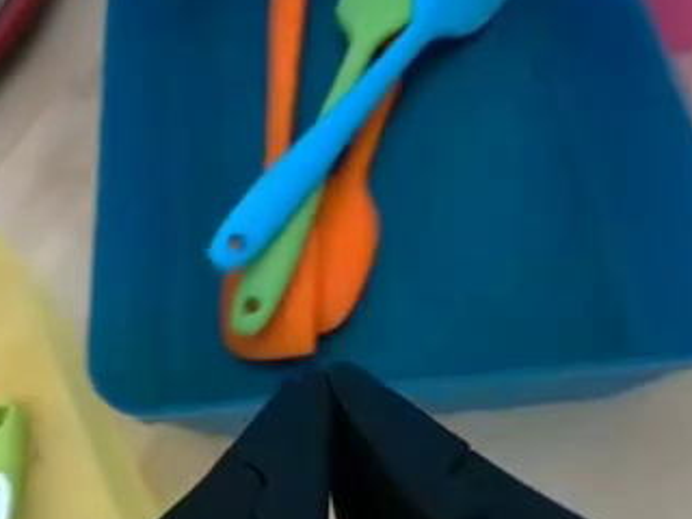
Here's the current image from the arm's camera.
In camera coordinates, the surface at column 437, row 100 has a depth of 303 mm.
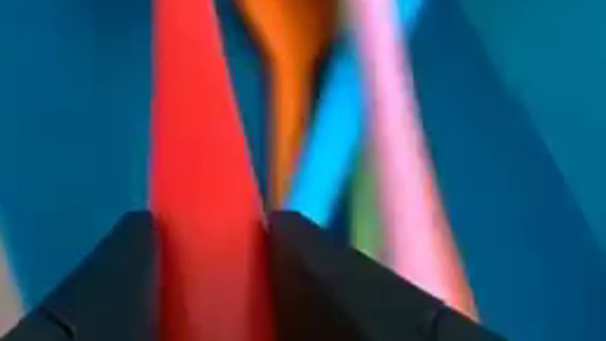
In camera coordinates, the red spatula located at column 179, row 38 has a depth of 129 mm.
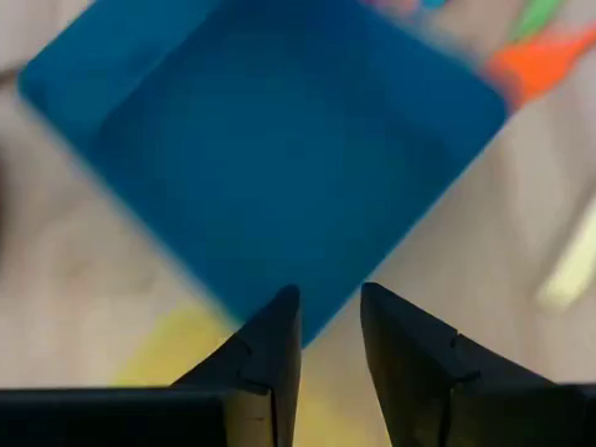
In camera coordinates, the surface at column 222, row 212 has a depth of 275 mm.
